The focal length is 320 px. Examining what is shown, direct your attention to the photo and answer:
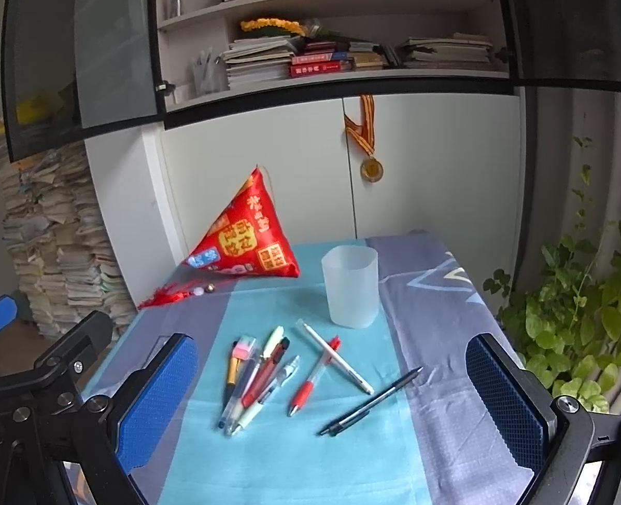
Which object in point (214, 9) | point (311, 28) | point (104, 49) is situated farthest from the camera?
point (311, 28)

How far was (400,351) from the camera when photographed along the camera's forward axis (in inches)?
14.91

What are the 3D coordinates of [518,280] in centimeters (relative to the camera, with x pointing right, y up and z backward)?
(74.2, -10.7, -97.1)

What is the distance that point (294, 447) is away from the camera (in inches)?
10.81

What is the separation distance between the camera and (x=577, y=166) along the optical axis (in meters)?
0.59

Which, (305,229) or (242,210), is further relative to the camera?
(305,229)

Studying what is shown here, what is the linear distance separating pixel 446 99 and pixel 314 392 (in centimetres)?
77.0

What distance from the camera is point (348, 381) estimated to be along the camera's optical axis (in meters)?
0.35

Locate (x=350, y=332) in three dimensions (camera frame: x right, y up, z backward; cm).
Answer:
(5.4, -11.1, -42.8)

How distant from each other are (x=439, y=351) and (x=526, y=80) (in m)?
0.77

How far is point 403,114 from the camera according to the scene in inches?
29.66

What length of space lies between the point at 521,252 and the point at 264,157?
88.2 cm

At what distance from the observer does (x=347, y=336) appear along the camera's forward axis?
1.383ft

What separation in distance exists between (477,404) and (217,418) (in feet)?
0.93

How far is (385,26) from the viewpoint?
886mm

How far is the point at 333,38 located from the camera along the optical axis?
2.770 feet

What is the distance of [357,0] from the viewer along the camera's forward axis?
2.365 ft

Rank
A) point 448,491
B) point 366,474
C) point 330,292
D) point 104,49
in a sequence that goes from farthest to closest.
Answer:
point 104,49
point 330,292
point 366,474
point 448,491

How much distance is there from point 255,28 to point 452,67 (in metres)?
0.60

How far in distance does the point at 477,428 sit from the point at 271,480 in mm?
204

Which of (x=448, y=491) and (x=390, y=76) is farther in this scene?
(x=390, y=76)

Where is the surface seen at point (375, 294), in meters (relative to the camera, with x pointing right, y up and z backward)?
(0.087, -0.057, -0.424)

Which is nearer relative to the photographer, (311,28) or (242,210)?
(242,210)
